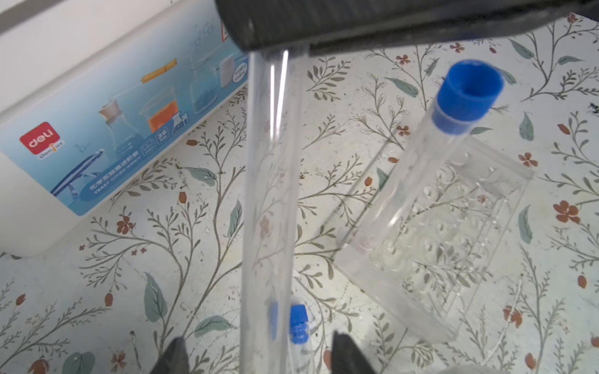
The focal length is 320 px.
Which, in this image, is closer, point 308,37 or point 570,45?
point 308,37

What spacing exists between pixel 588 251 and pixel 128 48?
34.2cm

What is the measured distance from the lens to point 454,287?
0.245 metres

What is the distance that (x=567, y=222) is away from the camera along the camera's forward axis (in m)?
0.279

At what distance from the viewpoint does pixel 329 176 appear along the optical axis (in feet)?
0.900

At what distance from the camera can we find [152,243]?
23.3cm

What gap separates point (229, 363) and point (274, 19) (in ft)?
0.659

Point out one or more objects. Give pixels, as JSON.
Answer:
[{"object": "clear blue-capped test tube", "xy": [271, 205]}, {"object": "clear plastic rack", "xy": [441, 230]}]

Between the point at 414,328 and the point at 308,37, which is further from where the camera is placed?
the point at 414,328

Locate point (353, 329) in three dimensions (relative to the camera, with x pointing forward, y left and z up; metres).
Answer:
(0.226, -0.034, -0.088)

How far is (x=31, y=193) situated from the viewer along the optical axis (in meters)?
0.170

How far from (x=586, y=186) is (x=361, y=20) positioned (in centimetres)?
32.2

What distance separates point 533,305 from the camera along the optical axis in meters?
0.247

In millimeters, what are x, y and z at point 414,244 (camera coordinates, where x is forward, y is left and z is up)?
(255, -83, -39)

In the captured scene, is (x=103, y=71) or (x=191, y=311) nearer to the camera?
(x=103, y=71)

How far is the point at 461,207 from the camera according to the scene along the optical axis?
10.70 inches

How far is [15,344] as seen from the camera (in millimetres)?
194

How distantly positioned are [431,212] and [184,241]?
0.191m
